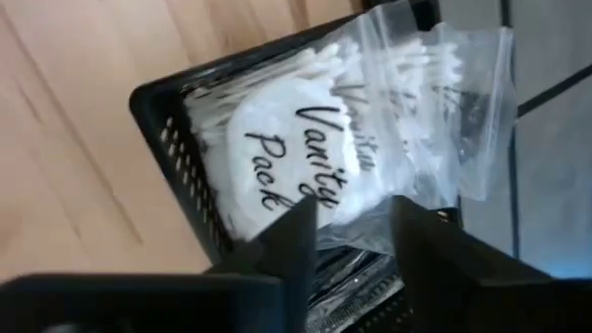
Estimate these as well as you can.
Q1. The gripper should point straight at the black basket seen at [158, 110]. How far must it move in each in-plane direction? A rough figure will do. Write numbers in words.
A1. Left seven centimetres, then up three centimetres

Q2. How far past the fingertips, in the pointing direction, is the black basket seen at [158, 110]? A rough figure will do. Write numbers in words.
A2. Two centimetres

